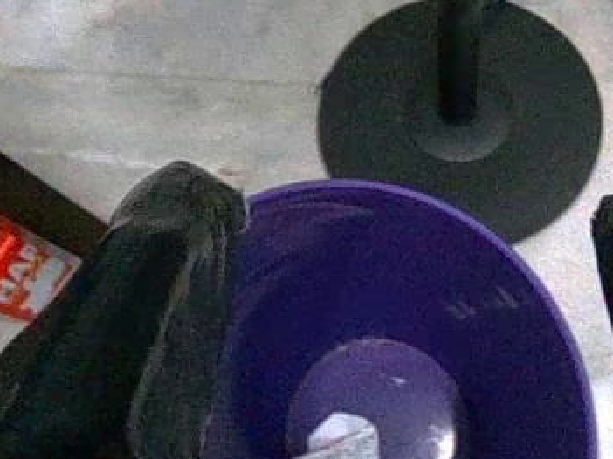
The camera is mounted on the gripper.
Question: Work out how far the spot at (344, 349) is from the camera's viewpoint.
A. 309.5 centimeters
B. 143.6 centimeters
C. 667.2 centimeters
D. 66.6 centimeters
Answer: D

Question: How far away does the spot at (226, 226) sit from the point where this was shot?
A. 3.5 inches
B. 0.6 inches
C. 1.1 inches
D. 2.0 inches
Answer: A

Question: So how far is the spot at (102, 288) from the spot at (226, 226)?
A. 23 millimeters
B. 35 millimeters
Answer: A

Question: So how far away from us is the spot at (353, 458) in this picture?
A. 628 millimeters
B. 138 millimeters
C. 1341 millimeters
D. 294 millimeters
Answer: A

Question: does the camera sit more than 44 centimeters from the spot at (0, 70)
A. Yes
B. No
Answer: A

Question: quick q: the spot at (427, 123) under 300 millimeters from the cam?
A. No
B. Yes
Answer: A

